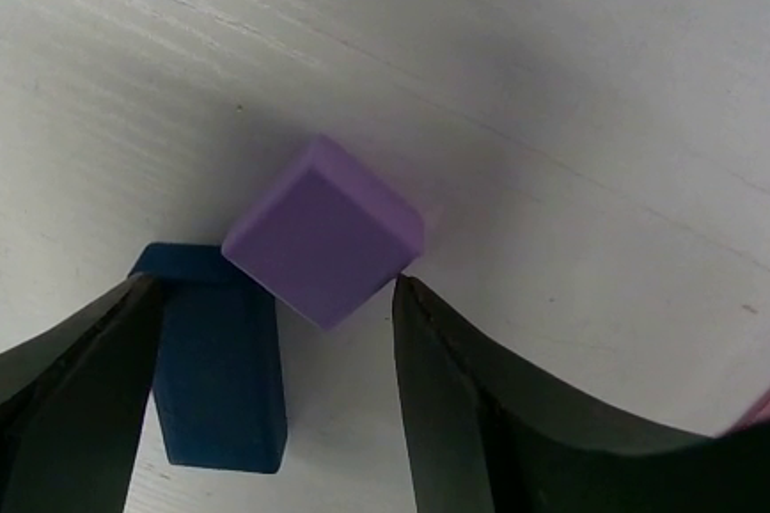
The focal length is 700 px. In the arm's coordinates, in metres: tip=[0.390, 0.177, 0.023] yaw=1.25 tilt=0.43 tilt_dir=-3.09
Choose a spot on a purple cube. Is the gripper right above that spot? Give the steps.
Purple cube: pixel (330, 235)
Going straight down, the gripper lands at: (276, 292)
Gap right in the picture ~ 0.012 m
Gap up in the picture ~ 0.018 m
Picture right, in the arm's axes = (cos(yaw), sin(yaw)) = (cos(1.25), sin(1.25)) = (0.315, 0.949)
Picture up, in the arm's axes = (-sin(yaw), cos(yaw)) = (-0.949, 0.315)
Move = gap right * picture right + gap up * picture up = 0.012 * (0.315, 0.949) + 0.018 * (-0.949, 0.315) = (-0.013, 0.017) m
New position = tip + move = (0.390, 0.177) + (-0.013, 0.017) = (0.377, 0.194) m
Length of the move = sqrt((-0.013)**2 + 0.017**2) = 0.021 m
Lined up (within 0.02 m)? 0.021 >= 0.02, so no
